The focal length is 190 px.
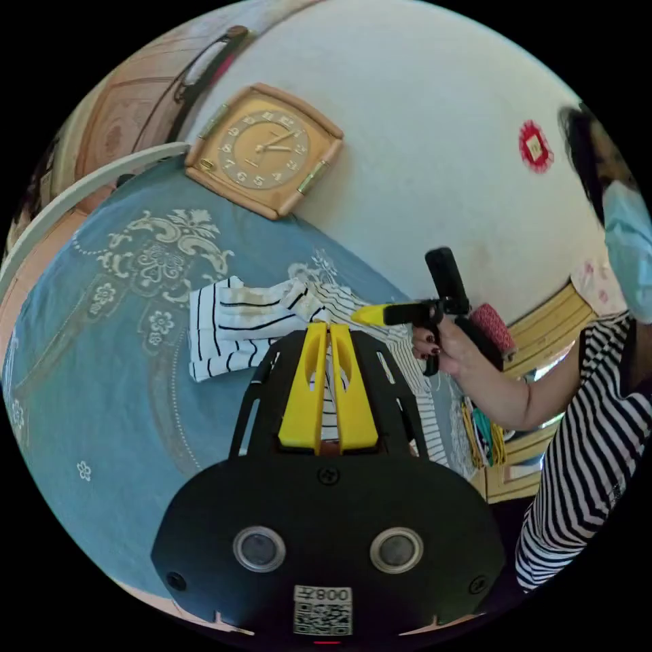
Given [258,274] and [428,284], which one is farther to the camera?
[428,284]

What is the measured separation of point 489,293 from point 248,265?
1503 mm

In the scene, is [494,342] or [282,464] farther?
[494,342]

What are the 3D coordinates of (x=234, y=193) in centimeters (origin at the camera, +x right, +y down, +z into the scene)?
(-28.4, -41.4, 44.3)

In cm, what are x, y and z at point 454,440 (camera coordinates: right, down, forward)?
(53.9, 46.9, 63.0)

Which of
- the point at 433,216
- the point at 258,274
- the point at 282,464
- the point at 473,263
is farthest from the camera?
the point at 473,263

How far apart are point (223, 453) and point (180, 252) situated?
0.357 meters

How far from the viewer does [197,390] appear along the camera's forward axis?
0.218 metres

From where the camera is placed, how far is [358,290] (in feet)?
2.185

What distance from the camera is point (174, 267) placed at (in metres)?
0.267

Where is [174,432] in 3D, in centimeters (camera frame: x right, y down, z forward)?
(-19.4, 12.8, 17.0)

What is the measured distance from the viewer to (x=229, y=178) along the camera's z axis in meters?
0.422

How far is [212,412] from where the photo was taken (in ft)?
0.717

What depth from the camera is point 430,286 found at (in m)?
1.015

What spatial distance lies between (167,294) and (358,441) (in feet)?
1.125

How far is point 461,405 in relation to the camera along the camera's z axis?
0.854 m

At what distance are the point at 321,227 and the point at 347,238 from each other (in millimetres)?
124

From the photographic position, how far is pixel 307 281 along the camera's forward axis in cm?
50.0

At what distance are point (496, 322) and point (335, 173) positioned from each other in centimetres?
118.3

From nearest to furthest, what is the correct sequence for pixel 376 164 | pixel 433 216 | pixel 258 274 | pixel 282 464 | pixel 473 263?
pixel 282 464 → pixel 258 274 → pixel 376 164 → pixel 433 216 → pixel 473 263

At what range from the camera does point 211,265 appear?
324 mm

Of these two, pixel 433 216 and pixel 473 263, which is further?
pixel 473 263

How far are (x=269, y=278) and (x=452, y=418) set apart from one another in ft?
3.014
